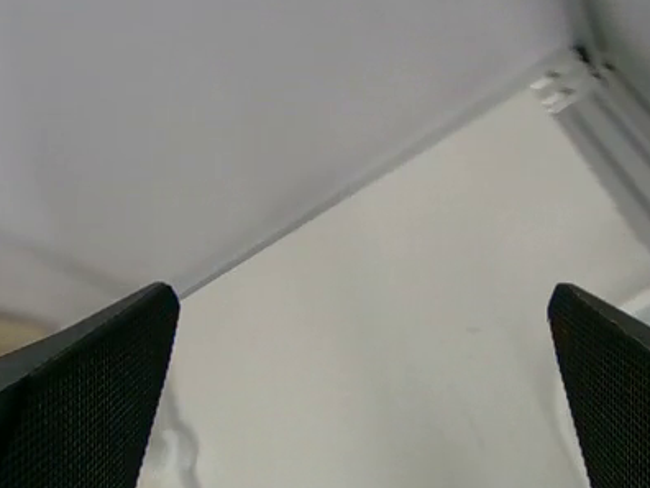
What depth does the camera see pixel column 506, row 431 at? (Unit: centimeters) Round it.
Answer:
57
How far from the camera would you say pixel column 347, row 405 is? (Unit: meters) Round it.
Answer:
0.67
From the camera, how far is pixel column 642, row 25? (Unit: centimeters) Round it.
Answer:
56
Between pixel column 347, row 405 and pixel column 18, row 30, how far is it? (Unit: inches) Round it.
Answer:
18
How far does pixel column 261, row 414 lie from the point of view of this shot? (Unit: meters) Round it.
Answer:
0.72
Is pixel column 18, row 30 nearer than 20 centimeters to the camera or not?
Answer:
no
